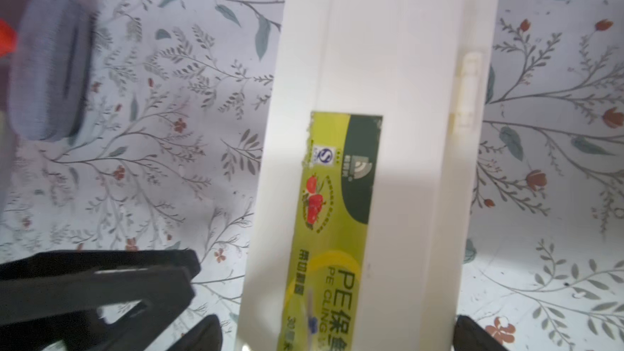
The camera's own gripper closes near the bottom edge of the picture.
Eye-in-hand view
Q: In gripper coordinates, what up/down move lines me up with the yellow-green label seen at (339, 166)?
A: up 0.052 m
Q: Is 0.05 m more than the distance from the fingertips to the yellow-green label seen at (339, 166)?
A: nope
